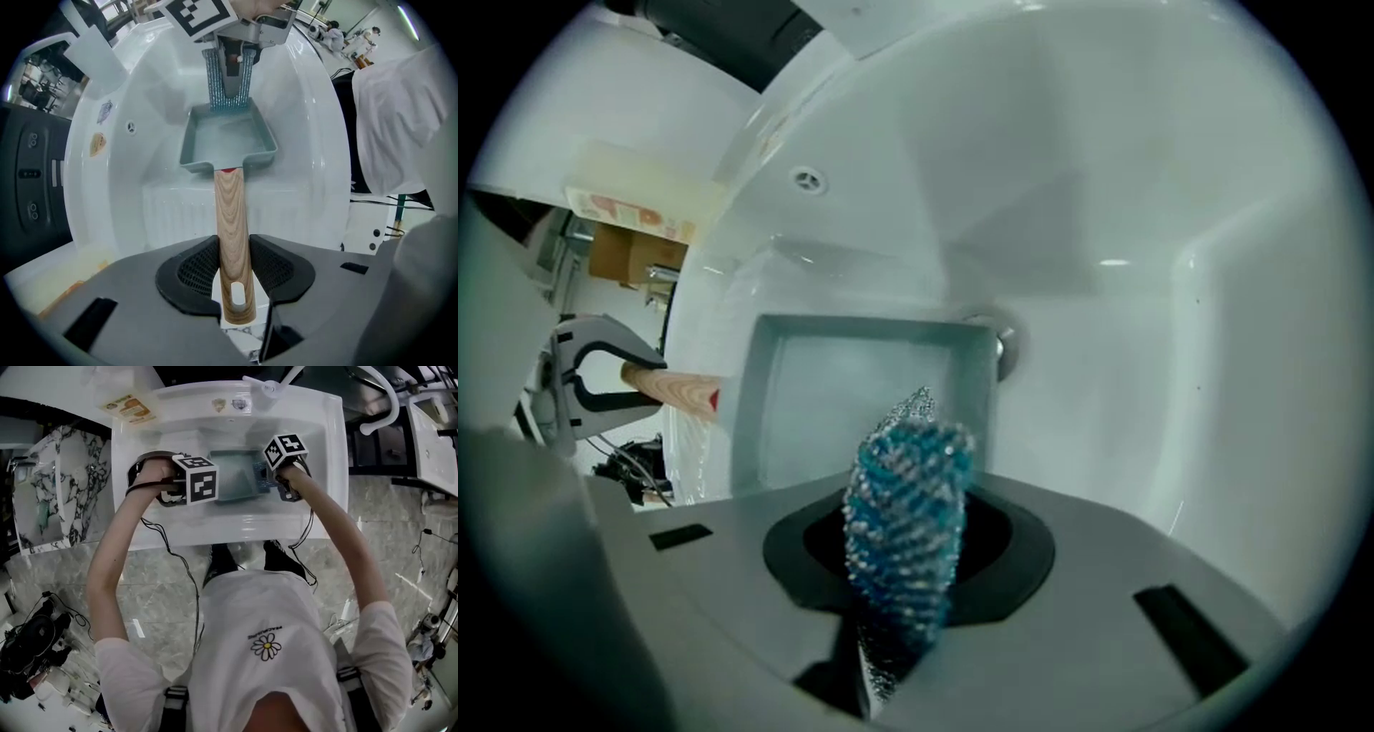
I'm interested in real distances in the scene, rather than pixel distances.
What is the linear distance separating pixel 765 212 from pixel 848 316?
0.401 feet

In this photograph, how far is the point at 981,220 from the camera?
0.401 ft

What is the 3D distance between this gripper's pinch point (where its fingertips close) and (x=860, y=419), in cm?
7.7

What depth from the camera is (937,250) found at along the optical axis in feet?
0.52

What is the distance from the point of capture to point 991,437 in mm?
140

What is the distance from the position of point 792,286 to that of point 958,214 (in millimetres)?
171

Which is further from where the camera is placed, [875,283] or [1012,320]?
[875,283]

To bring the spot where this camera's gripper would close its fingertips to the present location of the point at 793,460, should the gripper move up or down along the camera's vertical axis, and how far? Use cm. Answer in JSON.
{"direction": "down", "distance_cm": 3.4}

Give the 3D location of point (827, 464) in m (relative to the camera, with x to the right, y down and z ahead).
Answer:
(-0.075, 0.087, 0.166)

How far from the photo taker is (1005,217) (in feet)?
0.37

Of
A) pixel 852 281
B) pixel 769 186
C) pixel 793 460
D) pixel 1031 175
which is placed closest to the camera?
pixel 1031 175

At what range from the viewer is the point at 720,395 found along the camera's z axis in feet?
0.48

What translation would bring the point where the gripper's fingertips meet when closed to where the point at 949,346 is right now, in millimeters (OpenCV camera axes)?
(35, -66, 74)

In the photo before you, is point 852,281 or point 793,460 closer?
point 793,460

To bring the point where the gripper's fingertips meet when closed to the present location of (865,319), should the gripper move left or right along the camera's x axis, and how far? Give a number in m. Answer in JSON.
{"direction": "left", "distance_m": 0.033}

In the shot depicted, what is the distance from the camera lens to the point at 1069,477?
0.13 metres

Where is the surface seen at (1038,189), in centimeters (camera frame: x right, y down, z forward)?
(6.5, -9.2, 8.7)

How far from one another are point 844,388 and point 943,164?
0.17 metres

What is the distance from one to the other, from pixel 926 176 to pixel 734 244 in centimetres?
24.3

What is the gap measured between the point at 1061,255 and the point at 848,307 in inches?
7.45

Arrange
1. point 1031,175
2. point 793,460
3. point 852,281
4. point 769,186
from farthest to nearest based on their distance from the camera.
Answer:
point 852,281
point 793,460
point 769,186
point 1031,175

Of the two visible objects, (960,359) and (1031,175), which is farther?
(960,359)

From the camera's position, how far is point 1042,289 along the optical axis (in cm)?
13.7

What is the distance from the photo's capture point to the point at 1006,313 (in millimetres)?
155

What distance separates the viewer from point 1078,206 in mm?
86

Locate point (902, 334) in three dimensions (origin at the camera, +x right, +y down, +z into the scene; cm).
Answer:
(-1.1, -2.4, 17.8)

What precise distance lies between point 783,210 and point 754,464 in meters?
0.22
